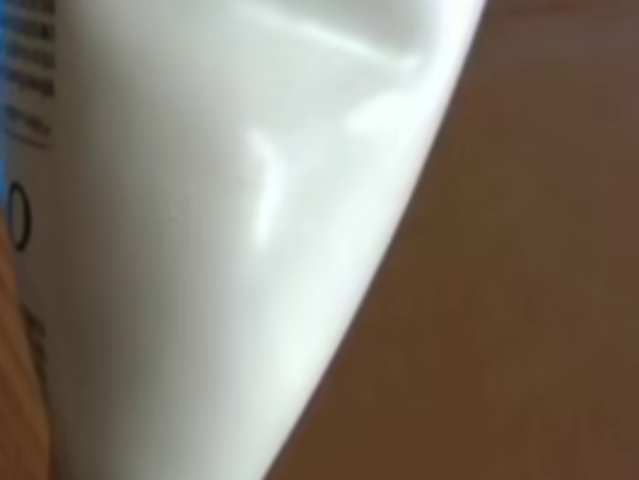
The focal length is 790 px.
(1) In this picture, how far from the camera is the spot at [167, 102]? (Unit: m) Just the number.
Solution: 0.059
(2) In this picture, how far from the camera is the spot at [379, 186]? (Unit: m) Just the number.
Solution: 0.068
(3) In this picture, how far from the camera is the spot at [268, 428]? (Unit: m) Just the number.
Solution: 0.067
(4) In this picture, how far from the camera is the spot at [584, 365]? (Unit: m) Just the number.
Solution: 0.263
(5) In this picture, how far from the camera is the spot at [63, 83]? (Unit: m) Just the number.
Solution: 0.059
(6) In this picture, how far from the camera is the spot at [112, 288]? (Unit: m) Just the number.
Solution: 0.062
